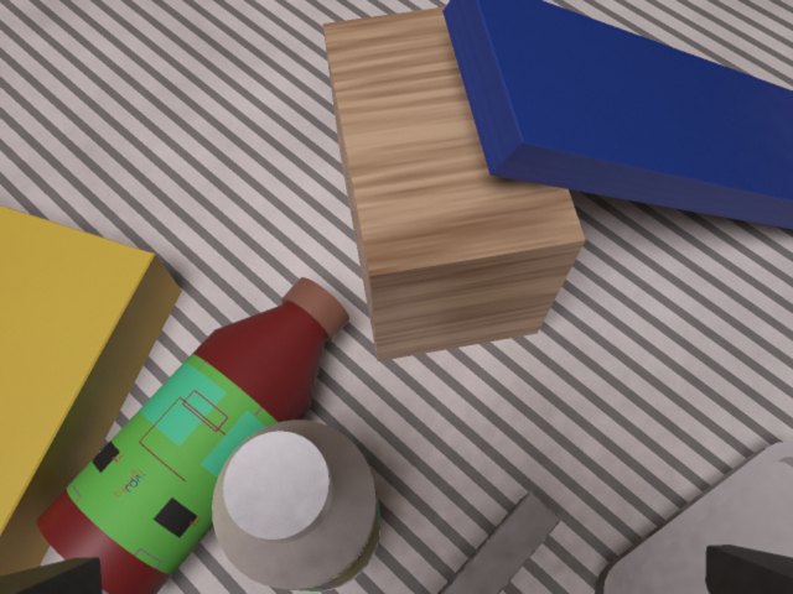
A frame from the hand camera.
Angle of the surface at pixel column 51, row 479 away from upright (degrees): 0°
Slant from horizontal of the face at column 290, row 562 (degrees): 58°
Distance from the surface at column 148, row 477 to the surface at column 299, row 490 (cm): 9 cm
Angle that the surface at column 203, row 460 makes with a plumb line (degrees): 57°
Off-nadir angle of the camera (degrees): 24°
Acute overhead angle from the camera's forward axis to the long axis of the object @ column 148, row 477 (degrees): 38°
